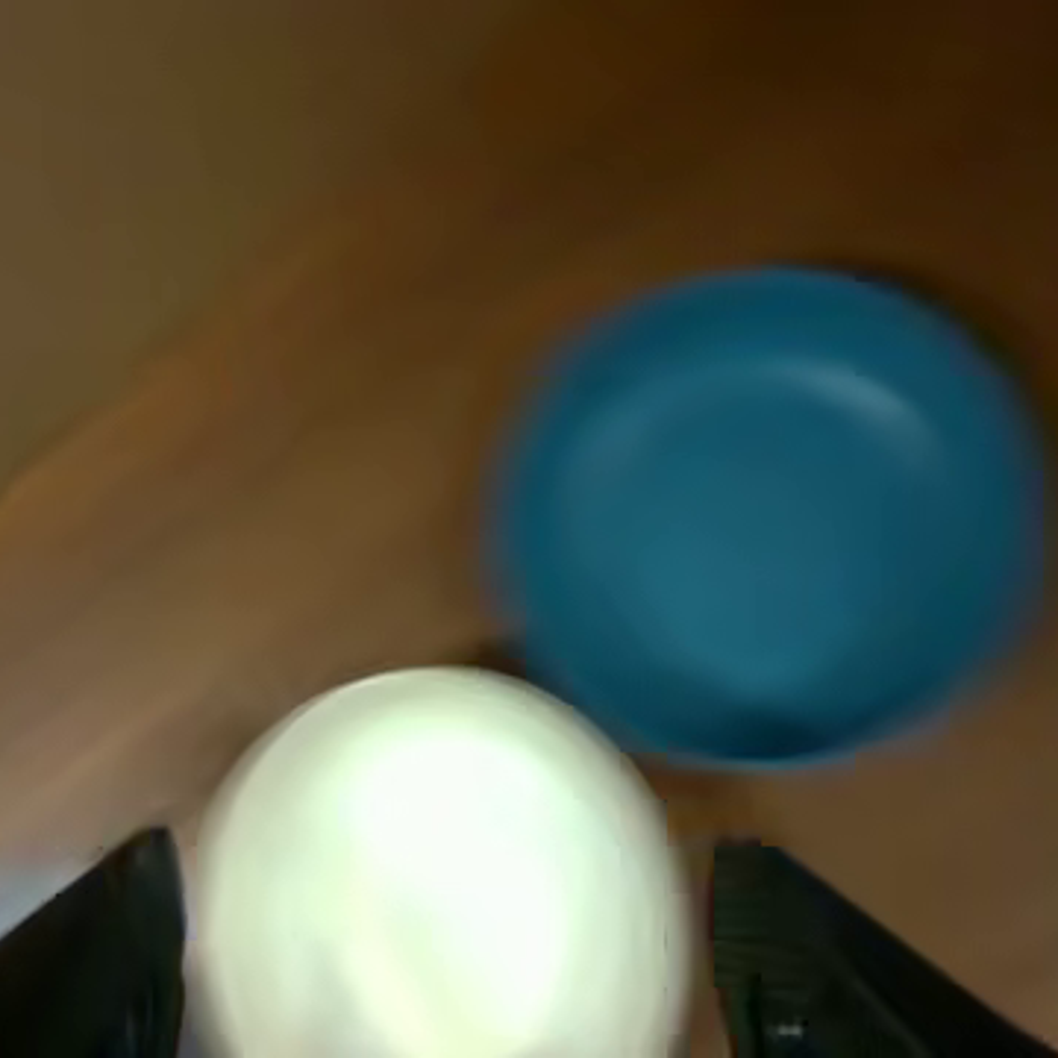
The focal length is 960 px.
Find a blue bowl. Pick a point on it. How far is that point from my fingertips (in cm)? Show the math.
Where the fingertips would meet: pixel (468, 875), depth ≈ 9.5 cm
Blue bowl: pixel (777, 509), depth ≈ 40.9 cm
Forward = object depth − fingertip depth = 40.9 − 9.5 = 31.4 cm
Right of the fingertips ≈ 13.2 cm
Down from the fingertips ≈ -4.1 cm
Straight-line distance = √(forward² + right² + down²) = √(31.4² + 13.2² + (-4.1)²) = 34.3 cm
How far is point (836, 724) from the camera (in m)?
0.376
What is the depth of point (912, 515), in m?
0.392
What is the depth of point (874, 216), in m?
0.430
